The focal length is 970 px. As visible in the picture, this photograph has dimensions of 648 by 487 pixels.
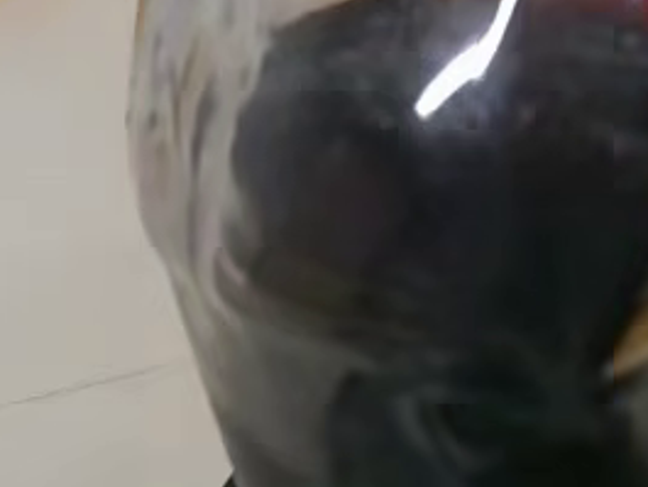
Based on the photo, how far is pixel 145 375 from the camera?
20.6 cm

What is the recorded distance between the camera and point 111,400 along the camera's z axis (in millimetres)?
202

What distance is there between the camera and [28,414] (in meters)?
0.203

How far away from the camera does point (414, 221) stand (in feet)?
0.399

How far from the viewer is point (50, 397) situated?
0.206m

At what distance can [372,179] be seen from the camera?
0.128 metres
